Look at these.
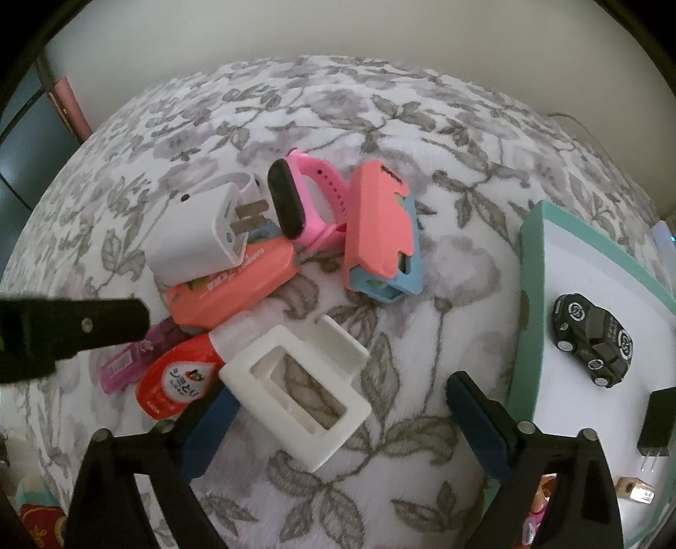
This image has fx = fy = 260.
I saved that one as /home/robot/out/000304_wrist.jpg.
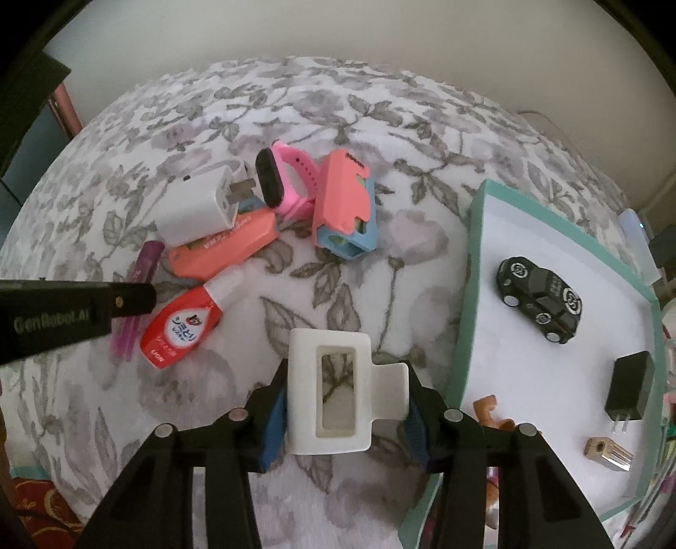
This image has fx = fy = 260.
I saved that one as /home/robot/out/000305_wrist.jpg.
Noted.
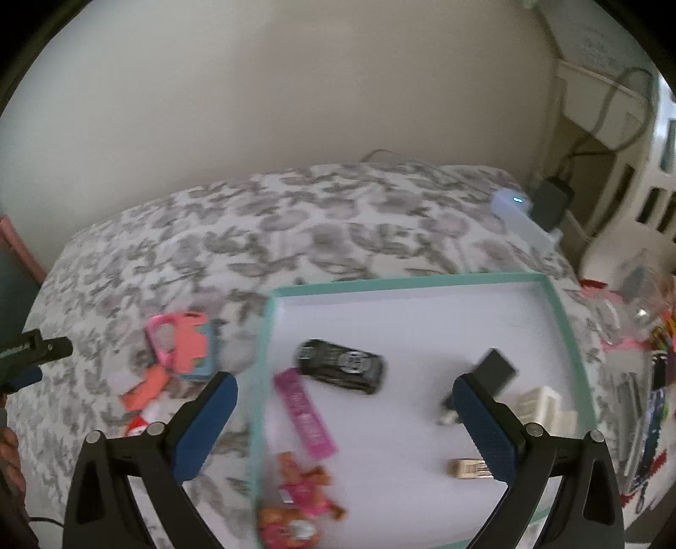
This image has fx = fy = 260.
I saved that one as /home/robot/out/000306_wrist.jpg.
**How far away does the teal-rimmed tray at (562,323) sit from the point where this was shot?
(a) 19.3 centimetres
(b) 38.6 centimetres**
a

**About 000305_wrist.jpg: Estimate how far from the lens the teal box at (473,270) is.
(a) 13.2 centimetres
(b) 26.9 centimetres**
a

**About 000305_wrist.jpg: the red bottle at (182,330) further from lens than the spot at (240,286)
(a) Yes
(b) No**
b

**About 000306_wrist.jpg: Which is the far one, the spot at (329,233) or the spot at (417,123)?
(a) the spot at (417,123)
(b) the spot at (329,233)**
a

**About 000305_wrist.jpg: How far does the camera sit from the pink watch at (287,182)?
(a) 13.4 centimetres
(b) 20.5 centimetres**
a

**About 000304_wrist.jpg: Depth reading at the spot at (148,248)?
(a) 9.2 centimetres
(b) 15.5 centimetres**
a

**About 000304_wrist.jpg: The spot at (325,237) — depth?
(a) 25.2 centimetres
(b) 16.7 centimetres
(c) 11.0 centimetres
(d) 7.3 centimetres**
c

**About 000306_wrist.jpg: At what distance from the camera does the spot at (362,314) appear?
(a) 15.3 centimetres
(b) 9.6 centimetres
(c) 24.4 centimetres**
c

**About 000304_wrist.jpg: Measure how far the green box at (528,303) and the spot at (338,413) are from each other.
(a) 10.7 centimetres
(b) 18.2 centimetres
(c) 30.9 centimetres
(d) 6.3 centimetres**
a

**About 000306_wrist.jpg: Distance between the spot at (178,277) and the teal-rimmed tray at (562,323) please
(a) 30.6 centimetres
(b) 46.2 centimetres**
b

